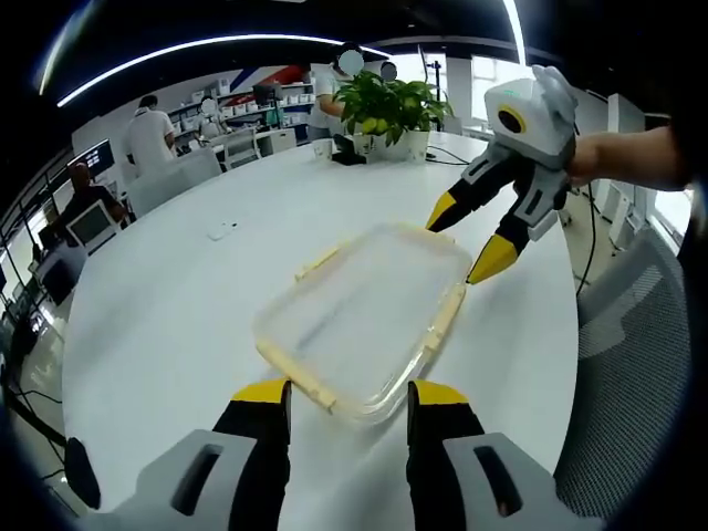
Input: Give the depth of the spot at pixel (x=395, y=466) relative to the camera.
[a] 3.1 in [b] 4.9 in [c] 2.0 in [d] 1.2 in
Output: b
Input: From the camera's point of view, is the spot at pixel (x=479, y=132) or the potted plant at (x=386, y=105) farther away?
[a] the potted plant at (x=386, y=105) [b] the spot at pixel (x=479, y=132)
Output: b
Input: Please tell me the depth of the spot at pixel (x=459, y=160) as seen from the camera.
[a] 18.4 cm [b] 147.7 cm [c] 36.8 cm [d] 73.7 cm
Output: d
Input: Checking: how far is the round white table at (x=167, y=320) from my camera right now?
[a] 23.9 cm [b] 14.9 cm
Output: a
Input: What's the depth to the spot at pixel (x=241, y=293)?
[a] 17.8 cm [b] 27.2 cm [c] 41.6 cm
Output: b
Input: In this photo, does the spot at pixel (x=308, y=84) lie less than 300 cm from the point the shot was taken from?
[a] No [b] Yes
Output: a
